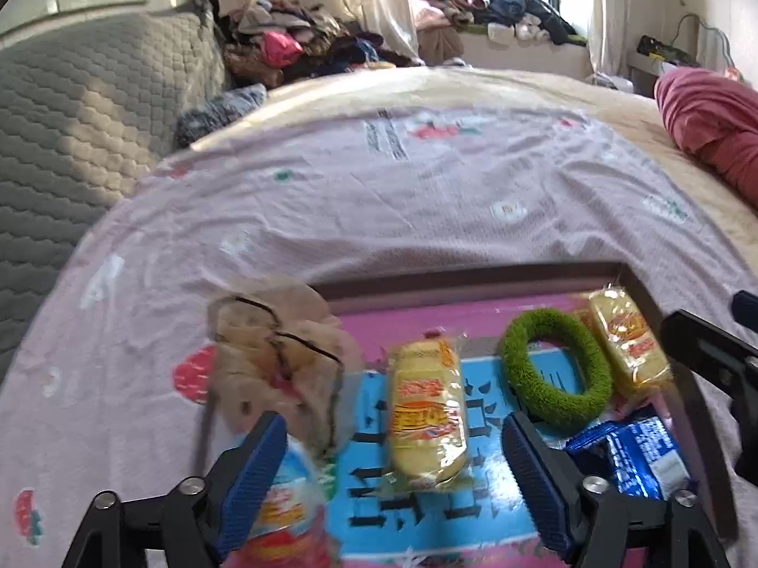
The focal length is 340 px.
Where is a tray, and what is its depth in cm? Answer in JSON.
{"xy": [458, 279], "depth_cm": 23.5}
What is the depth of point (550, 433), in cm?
17.8
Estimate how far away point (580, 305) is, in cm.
21.9
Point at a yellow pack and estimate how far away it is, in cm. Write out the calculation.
Location: (428, 416)
Endpoints: (388, 411), (466, 411)
Size in pixels = 466 - 388 = 78 px
Physical size: about 4.0 cm
Distance from the camera = focal length * physical size / size in pixels = 340 * 4.0 / 78 = 17.4 cm
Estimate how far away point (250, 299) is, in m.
0.18
